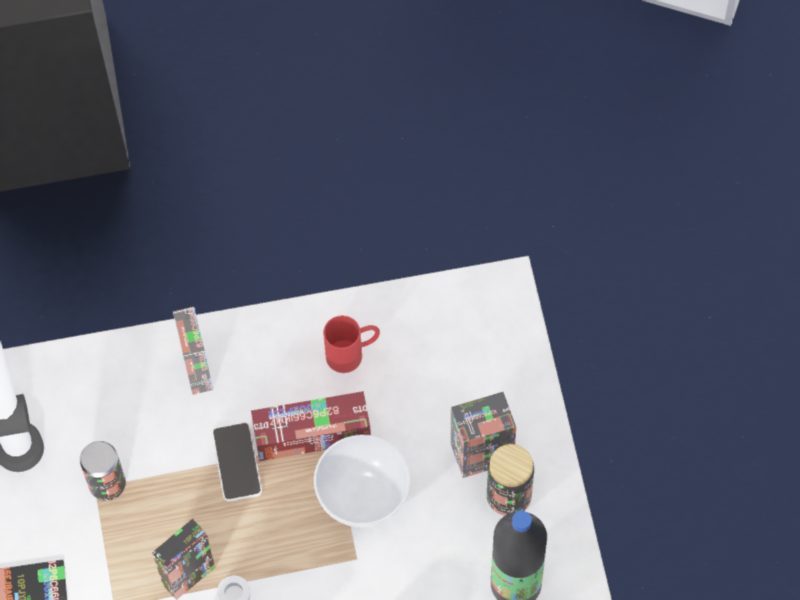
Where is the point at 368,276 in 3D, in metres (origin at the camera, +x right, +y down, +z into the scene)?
(-0.071, -0.053, 5.265)

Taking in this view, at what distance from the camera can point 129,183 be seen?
5378 millimetres

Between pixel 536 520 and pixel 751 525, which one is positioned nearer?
pixel 536 520

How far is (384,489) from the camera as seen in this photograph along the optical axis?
4.088 metres

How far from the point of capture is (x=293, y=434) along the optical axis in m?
4.063

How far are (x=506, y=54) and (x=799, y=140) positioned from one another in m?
0.709

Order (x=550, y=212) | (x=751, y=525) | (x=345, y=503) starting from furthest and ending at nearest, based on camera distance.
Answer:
1. (x=550, y=212)
2. (x=751, y=525)
3. (x=345, y=503)

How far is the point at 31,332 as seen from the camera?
5.217 metres

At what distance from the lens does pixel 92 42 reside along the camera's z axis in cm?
489.7

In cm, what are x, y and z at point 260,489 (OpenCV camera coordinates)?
(-24.2, 32.9, 408.8)

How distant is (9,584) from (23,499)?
15.9cm

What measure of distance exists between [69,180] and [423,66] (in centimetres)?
86.4

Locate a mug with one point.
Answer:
[345, 343]

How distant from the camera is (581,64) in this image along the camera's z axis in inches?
216.49

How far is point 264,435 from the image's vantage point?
4062 mm

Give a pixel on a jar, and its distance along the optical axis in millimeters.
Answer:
(510,479), 3936 millimeters

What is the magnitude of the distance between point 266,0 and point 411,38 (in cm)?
36.1

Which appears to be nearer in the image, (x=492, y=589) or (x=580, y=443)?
(x=492, y=589)

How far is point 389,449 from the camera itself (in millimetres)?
4068
